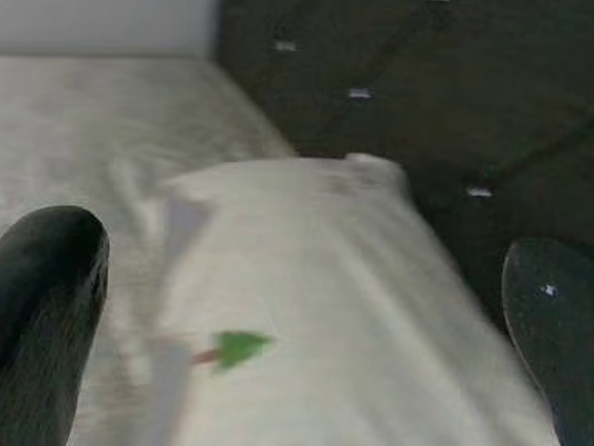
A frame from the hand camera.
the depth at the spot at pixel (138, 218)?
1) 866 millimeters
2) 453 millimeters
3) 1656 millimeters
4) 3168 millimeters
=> 1)
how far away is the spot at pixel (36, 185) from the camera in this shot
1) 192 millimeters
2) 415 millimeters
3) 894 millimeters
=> 3)
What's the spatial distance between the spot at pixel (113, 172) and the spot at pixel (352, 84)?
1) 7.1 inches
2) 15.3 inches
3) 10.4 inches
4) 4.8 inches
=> 2)
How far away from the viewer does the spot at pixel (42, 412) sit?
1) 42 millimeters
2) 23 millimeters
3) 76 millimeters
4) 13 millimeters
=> 3)
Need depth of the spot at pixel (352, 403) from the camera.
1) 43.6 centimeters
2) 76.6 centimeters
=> 1)
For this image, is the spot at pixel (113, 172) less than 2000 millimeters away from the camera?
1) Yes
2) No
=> 1)
